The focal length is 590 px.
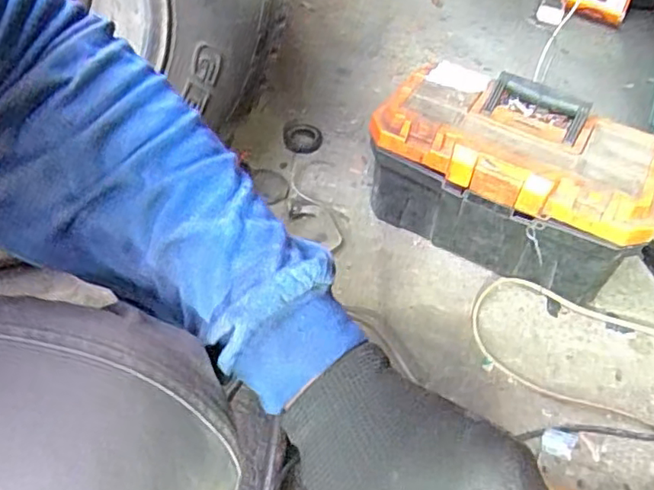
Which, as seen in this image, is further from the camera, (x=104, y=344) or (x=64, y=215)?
(x=64, y=215)

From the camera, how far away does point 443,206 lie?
0.822 metres

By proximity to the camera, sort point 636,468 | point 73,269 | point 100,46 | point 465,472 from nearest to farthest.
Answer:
point 465,472 → point 100,46 → point 73,269 → point 636,468

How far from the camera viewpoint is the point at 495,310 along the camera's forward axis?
0.846m

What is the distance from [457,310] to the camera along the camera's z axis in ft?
2.714

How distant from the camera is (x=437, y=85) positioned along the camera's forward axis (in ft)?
2.801

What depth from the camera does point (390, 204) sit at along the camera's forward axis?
89.3 centimetres

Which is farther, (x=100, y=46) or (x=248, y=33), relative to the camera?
(x=248, y=33)

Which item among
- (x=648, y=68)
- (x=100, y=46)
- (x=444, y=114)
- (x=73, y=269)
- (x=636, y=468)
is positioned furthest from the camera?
(x=648, y=68)

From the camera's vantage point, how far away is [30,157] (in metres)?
0.293

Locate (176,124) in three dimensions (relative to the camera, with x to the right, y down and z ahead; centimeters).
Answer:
(-7.6, -6.1, 30.4)

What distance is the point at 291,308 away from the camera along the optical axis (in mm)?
275

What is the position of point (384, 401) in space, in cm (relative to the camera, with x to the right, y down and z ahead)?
(2.5, 6.9, 25.7)

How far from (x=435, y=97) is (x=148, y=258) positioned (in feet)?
2.085

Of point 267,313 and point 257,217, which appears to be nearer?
point 267,313

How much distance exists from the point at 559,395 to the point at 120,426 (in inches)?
25.74

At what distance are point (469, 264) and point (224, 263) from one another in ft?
2.184

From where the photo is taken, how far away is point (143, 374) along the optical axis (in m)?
0.234

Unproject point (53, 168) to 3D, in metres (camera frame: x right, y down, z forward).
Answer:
(-0.133, -0.037, 0.292)

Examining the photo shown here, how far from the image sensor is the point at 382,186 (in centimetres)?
87.6

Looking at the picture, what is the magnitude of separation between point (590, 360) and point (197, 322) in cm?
66.4

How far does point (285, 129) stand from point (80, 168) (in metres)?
0.786

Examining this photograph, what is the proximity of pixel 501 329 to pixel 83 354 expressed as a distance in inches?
26.81
